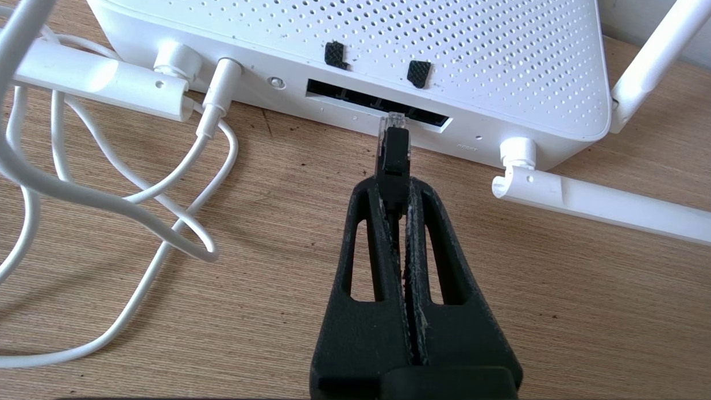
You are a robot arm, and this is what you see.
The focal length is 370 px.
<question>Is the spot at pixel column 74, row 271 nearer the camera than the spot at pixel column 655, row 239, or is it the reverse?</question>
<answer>The spot at pixel column 74, row 271</answer>
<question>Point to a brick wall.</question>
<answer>I don't see the brick wall anywhere in the frame.</answer>
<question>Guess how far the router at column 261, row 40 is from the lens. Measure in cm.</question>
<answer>~12.2 centimetres</answer>
